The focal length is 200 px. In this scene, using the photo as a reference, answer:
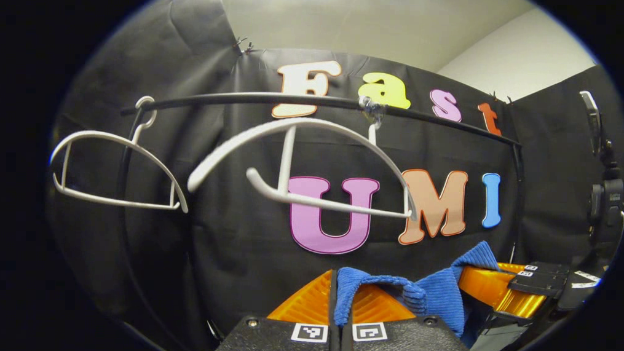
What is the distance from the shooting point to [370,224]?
0.597m

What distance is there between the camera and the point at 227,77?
679 mm

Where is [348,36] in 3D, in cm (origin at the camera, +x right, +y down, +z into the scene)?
(26.6, -144.8, 134.9)

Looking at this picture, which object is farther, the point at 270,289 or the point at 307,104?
the point at 270,289

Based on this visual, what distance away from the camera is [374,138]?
254 millimetres

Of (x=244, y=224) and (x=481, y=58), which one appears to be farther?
(x=481, y=58)

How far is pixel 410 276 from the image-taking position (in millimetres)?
556

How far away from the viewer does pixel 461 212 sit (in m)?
0.587

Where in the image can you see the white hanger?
[310,165]

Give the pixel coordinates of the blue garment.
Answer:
[433,297]

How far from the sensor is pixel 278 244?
59.4 cm

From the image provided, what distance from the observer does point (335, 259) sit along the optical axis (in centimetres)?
58.2

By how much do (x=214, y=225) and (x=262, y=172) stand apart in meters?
0.260

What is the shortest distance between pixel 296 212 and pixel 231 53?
81.5 centimetres

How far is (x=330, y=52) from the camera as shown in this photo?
2.487 ft

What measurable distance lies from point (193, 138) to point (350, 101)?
0.501m

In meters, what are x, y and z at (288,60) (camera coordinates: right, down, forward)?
(-0.125, -0.582, 0.740)

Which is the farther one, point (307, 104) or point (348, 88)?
point (348, 88)

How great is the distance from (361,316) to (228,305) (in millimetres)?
692
